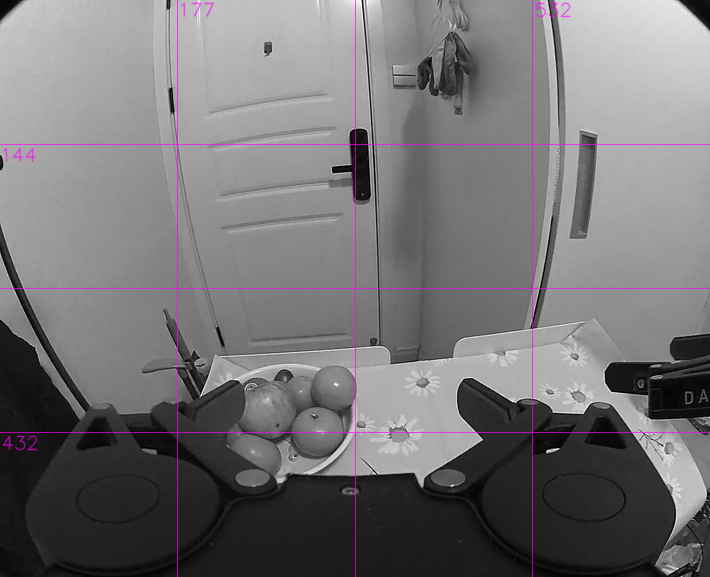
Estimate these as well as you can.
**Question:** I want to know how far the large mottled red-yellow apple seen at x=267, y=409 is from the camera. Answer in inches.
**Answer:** around 13.7 in

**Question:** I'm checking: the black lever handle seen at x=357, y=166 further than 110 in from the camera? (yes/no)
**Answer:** no

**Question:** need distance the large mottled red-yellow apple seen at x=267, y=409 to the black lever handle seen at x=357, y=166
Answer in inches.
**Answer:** around 41.1 in

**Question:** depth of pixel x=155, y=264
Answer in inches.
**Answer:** around 41.8 in

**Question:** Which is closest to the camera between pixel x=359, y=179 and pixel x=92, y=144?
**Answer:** pixel x=92, y=144

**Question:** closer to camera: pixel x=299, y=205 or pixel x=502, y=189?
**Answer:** pixel x=502, y=189

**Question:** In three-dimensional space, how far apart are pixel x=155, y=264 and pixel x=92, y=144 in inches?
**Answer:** around 20.6 in

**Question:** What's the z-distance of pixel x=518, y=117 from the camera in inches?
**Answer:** around 19.0 in

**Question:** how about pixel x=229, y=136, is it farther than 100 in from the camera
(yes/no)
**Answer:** no

